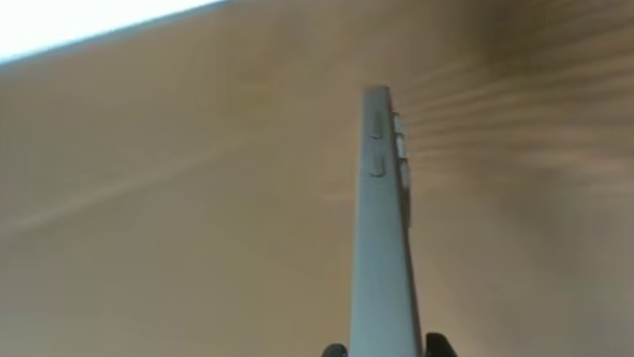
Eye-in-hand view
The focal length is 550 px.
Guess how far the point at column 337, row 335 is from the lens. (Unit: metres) I'd say 0.917 metres.
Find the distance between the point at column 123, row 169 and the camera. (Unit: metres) Roughly 0.835 metres.
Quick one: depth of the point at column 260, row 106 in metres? Around 0.888 metres.
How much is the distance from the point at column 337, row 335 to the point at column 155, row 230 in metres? About 0.337 metres apart.
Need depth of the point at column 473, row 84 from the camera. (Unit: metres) Looks like 0.377 metres.
